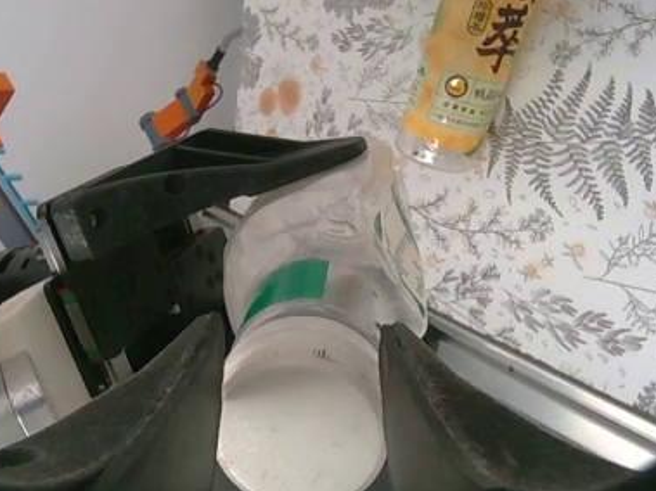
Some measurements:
Please tell me the depth of the white cap near (303,434) as seen from the camera. [inches]
The photo places the white cap near (303,434) at a depth of 5.5 inches.
How far is it from the juice bottle near (488,14) over to the surface at (613,305) (inches)?
The estimated distance from the surface at (613,305) to the juice bottle near (488,14) is 8.2 inches.
Depth to the juice bottle near (488,14), please. [inches]
The juice bottle near (488,14) sits 17.5 inches from the camera.
How far is the surface at (120,70) from where the picture was taken (inches)?
As far as I can tell, the surface at (120,70) is 30.1 inches from the camera.
need distance the white cap near (303,434) to the surface at (340,192)
[inches]
A straight line from the white cap near (303,434) to the surface at (340,192) would be 4.2 inches long.
